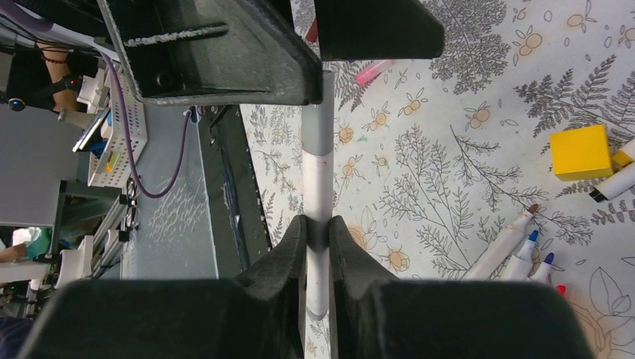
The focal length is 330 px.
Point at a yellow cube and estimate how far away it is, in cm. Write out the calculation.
Position in the image: (580, 155)
Edge pixels: (575, 129), (584, 178)
Size in the image = sqrt((584 - 575)^2 + (178 - 129)^2) = 50 px
Physical size ≈ 2.9 cm
Distance from the camera = focal length * physical size / size in the image = 330 * 2.9 / 50 = 19.1 cm
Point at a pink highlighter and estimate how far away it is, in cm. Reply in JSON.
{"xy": [365, 76], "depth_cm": 33.1}
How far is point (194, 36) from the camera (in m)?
0.114
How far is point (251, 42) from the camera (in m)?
0.098
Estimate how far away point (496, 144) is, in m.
0.236
